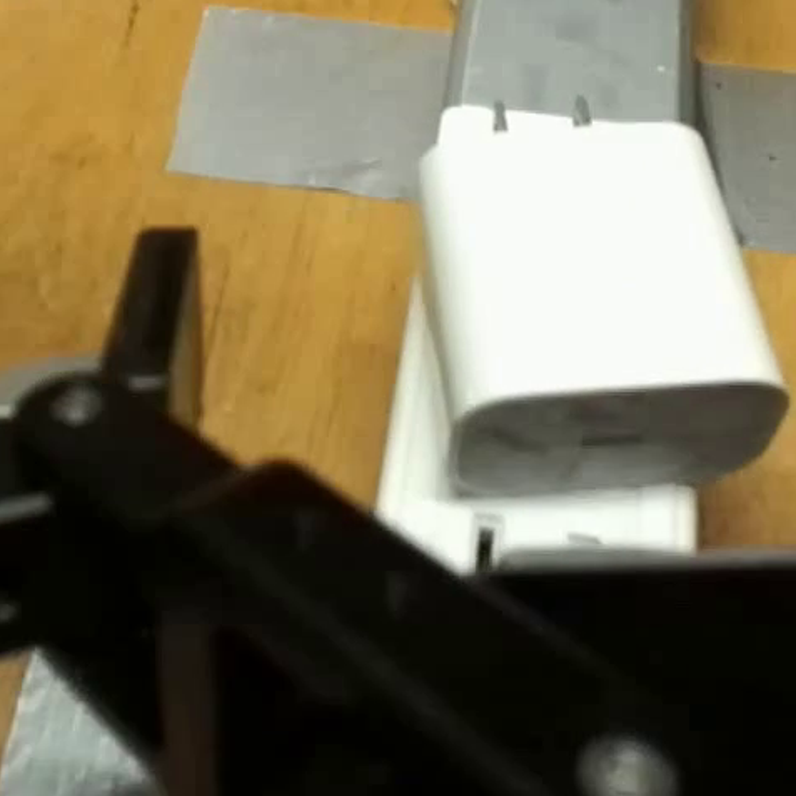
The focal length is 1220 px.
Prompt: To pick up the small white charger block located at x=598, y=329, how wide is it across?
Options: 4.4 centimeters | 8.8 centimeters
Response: 4.4 centimeters

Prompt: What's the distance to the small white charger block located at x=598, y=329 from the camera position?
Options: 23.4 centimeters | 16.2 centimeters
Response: 16.2 centimeters

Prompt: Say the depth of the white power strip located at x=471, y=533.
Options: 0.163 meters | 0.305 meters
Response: 0.163 meters

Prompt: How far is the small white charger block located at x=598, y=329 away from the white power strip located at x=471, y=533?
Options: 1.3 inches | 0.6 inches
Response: 1.3 inches

